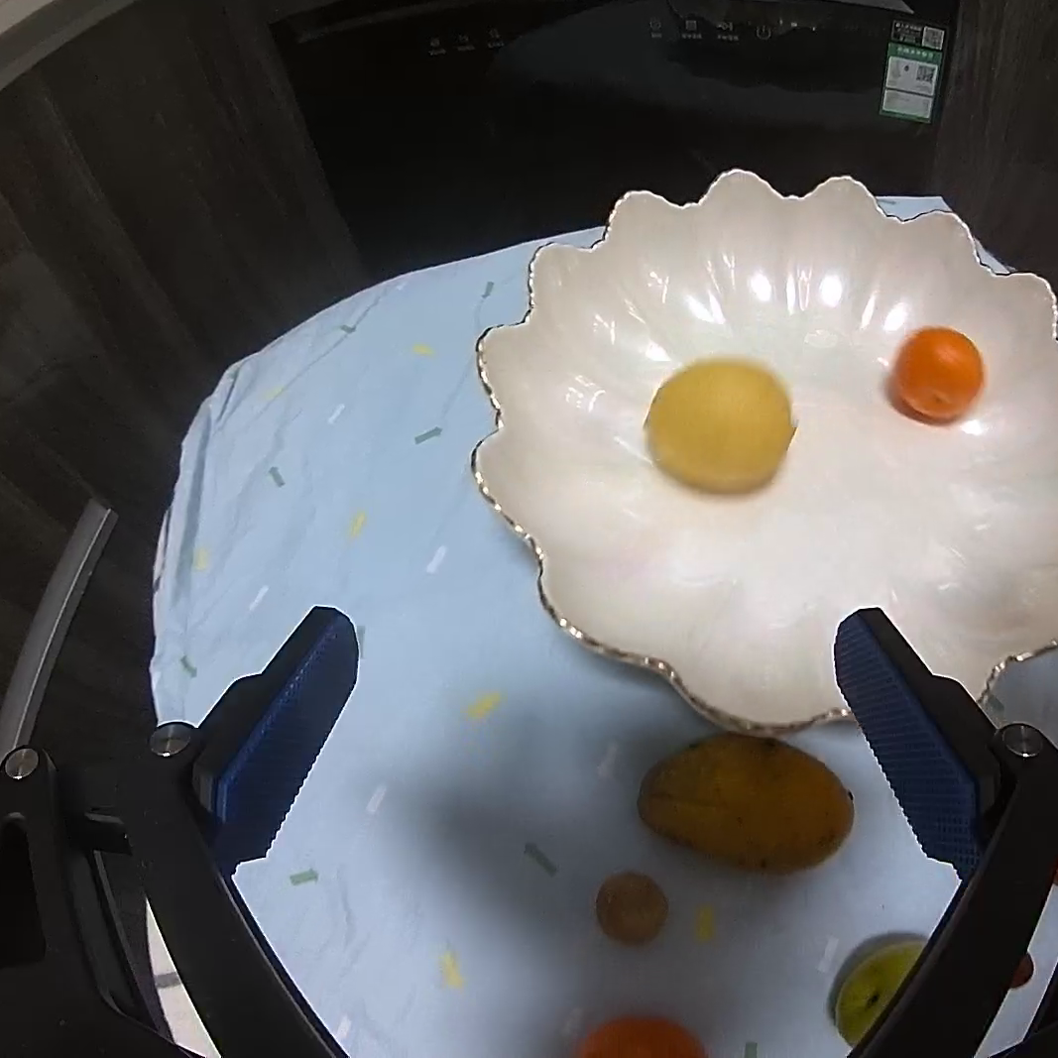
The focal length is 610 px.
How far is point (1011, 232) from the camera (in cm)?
44.1
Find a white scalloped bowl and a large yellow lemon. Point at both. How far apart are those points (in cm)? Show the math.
White scalloped bowl: pixel (969, 528), depth ≈ 23.9 cm
Large yellow lemon: pixel (721, 428), depth ≈ 23.7 cm
Gap in the image plane ≈ 12.8 cm
Depth gap = 23.9 − 23.7 = 0.2 cm
Straight-line distance = √(gap in the image plane² + depth gap²) = √(12.8² + 0.2²) = 12.8 cm
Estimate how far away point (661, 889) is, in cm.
17.1
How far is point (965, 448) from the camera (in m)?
0.264
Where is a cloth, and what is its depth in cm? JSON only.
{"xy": [456, 827], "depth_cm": 20.0}
